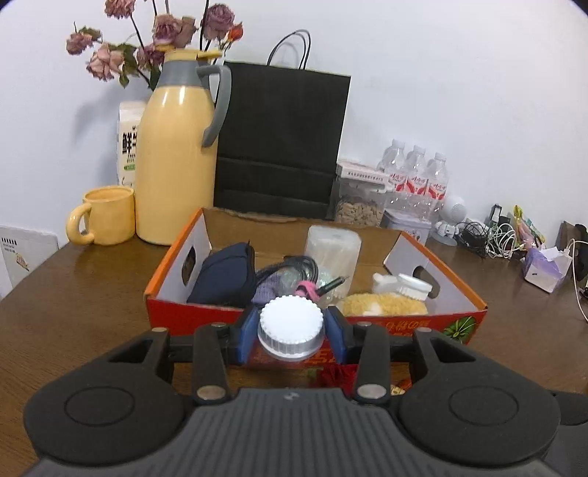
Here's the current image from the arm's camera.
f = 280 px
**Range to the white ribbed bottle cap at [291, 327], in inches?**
about 5.4 in

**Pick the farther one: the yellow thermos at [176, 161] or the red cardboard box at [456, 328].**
the yellow thermos

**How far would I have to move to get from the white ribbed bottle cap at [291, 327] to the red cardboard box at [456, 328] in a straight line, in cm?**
about 19.5 cm

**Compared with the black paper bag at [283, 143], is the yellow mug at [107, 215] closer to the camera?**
yes

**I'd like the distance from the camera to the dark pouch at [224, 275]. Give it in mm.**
about 259 mm

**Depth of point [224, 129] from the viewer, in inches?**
about 19.1 in

